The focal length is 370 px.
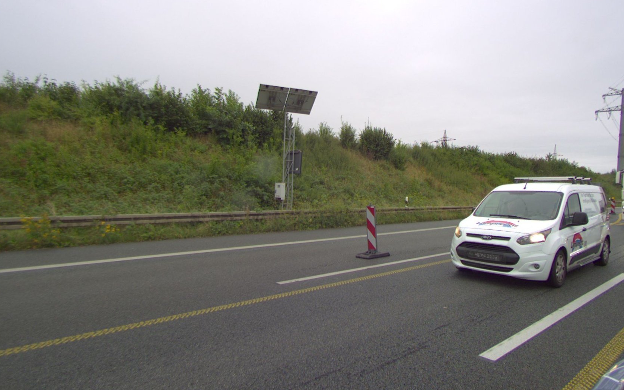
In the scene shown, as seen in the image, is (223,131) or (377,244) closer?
(377,244)

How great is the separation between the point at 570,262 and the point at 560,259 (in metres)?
0.53

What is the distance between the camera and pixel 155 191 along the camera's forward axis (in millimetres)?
15842

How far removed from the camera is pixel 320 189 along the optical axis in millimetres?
21898

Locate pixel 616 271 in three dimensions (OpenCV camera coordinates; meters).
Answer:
(5.96, 1.44, 7.14)

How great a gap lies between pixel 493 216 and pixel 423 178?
27.4m

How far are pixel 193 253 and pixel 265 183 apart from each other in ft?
36.5

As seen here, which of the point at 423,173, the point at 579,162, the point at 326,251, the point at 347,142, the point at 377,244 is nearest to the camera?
the point at 326,251

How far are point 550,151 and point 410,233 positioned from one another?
6885 cm

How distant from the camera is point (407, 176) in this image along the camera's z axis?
104ft

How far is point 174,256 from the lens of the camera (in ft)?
27.9

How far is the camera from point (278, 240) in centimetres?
1142

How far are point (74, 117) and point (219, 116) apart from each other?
769 cm

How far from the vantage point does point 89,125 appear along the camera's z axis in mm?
18567

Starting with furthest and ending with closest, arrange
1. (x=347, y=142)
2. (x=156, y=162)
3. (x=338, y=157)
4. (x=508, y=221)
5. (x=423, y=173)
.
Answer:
(x=423, y=173)
(x=347, y=142)
(x=338, y=157)
(x=156, y=162)
(x=508, y=221)

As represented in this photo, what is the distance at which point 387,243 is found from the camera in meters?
11.0

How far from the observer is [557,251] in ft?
19.3

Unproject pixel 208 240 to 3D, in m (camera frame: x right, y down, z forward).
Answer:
(-3.09, 1.33, 11.17)

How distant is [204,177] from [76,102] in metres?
8.31

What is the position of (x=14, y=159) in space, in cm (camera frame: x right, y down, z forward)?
(-1106, -127, 1395)

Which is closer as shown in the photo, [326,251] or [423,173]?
[326,251]

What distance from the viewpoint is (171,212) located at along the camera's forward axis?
12794mm

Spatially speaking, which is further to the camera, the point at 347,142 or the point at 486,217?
the point at 347,142
